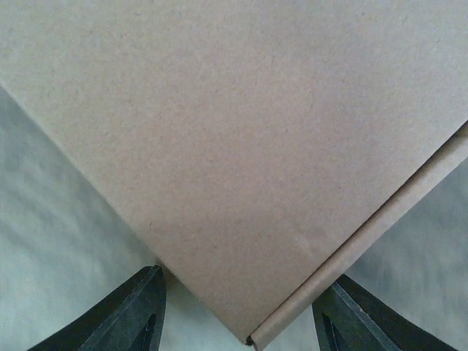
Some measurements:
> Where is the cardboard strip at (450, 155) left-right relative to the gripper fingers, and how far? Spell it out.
Right by fifty-nine millimetres
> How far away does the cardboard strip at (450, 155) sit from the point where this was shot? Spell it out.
Seventy-nine millimetres
